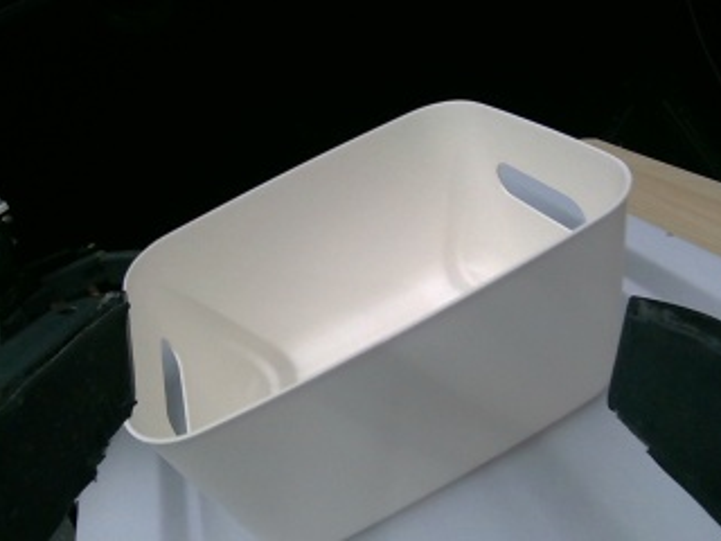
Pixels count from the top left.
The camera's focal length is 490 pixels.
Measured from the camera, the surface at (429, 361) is 0.216 metres away.
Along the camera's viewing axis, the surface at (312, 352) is 0.405 metres out.
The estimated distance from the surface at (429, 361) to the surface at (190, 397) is 0.161 metres.
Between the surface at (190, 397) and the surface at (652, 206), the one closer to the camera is the surface at (190, 397).
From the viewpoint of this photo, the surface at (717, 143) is 1.300 metres away.
